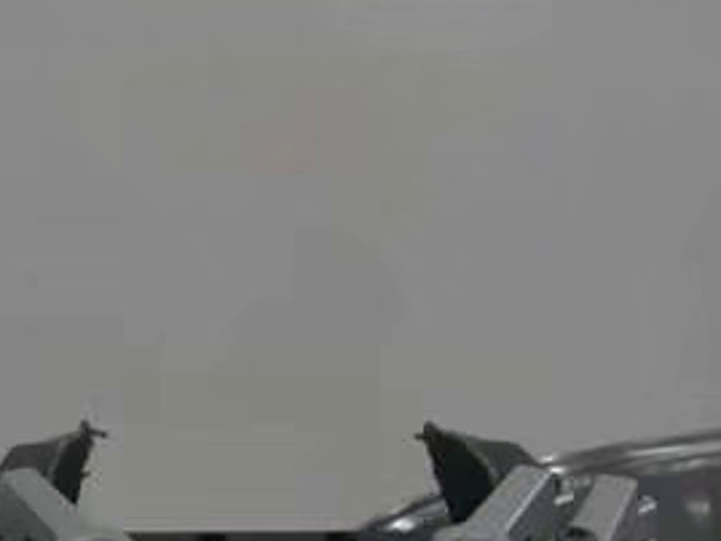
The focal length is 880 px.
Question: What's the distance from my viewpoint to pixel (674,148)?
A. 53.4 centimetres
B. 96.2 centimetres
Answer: A

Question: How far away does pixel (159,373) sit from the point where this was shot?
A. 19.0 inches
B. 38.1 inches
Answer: A

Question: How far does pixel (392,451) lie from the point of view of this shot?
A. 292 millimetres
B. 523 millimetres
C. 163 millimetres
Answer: B

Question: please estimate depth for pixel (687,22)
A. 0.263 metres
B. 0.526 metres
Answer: B

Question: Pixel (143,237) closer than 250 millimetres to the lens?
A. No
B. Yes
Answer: A

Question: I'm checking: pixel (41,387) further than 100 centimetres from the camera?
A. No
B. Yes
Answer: A

